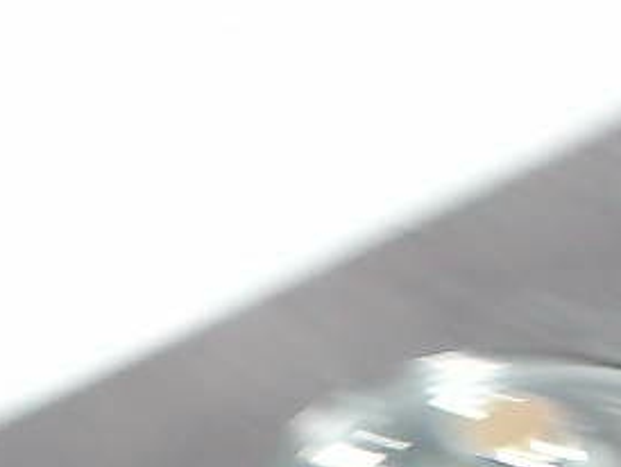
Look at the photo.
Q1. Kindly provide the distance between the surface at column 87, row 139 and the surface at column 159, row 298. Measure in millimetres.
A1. 158 millimetres

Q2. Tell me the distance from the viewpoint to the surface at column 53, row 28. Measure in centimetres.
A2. 75.5 centimetres

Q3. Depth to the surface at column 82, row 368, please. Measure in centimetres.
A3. 81.6 centimetres

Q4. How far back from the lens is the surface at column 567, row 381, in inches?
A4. 19.5 inches

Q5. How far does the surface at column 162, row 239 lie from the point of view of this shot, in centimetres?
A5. 86.5 centimetres

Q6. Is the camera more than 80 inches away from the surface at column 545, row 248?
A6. no

